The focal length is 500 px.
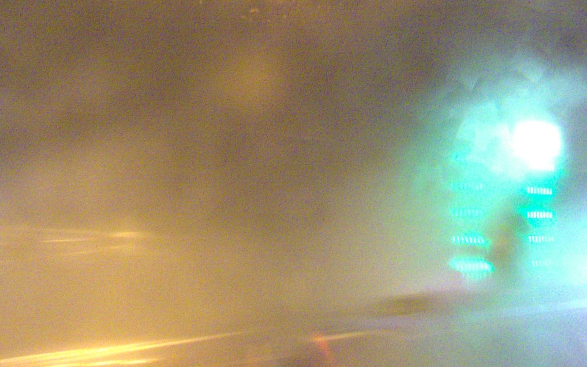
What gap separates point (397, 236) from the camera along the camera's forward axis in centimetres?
891

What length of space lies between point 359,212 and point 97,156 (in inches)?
171

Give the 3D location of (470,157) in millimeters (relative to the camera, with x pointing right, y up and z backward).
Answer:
(3512, 473, -10389)

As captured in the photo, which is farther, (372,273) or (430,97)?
(430,97)

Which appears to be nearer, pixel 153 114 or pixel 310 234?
pixel 153 114

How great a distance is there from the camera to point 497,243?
10.9 m

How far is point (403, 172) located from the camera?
29.8 feet

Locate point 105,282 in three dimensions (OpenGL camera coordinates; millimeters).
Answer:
(-1008, -513, -2588)

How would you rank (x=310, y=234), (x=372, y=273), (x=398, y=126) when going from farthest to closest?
(x=398, y=126) > (x=372, y=273) > (x=310, y=234)

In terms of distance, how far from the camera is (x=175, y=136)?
21.7 feet

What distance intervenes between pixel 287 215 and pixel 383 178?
206 cm

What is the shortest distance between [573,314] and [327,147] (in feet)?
16.6

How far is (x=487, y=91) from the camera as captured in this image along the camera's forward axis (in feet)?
33.2

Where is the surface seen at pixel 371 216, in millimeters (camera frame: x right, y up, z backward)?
(1325, -556, -8689)

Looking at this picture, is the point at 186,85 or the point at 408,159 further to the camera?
the point at 408,159

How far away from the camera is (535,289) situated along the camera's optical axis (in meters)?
10.9

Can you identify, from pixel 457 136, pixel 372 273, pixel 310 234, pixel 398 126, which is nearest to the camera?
pixel 310 234

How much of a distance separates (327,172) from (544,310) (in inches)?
164

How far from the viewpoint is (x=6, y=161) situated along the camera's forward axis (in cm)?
540

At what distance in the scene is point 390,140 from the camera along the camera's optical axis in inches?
352

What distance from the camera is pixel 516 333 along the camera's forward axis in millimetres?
10798

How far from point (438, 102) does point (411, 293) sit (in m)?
3.36

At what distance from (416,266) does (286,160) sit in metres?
3.21
